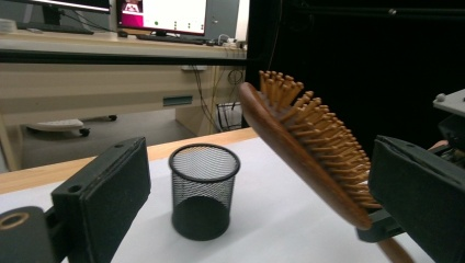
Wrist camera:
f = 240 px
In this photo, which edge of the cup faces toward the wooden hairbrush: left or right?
right
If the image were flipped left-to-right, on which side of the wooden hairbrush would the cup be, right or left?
right
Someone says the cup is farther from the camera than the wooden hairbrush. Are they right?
yes
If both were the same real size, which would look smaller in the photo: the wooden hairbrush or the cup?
the cup
